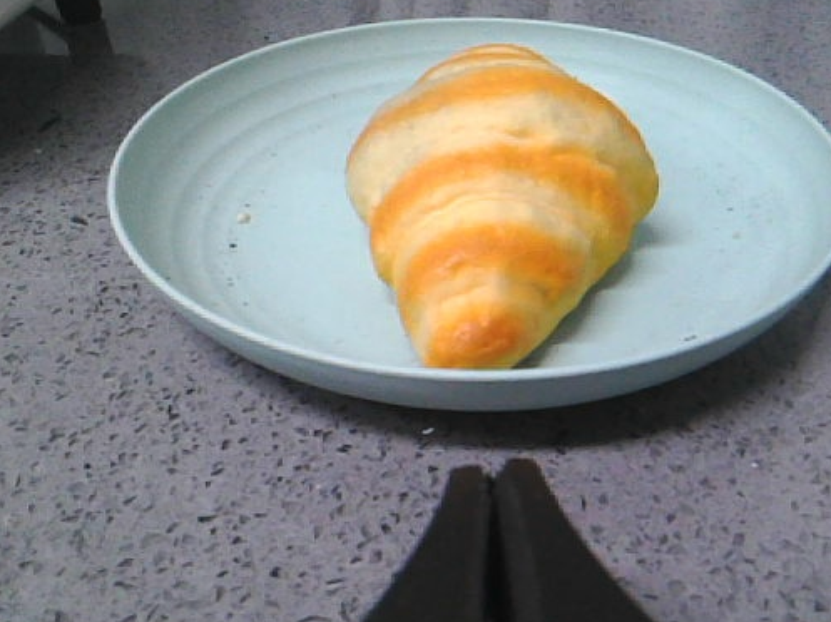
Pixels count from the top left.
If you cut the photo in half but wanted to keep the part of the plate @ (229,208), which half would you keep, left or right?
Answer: left
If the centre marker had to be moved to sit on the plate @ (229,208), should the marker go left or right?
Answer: left
